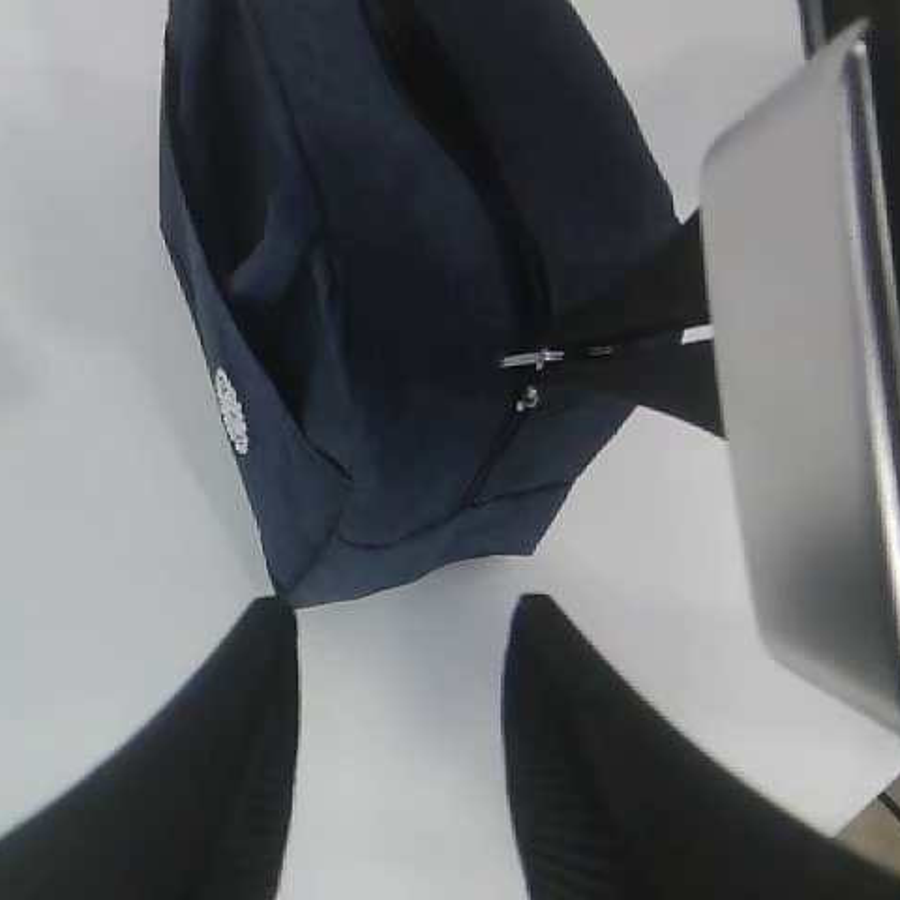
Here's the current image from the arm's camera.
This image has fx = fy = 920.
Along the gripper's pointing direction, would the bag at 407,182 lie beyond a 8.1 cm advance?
Yes.

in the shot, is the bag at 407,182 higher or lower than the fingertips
Higher.

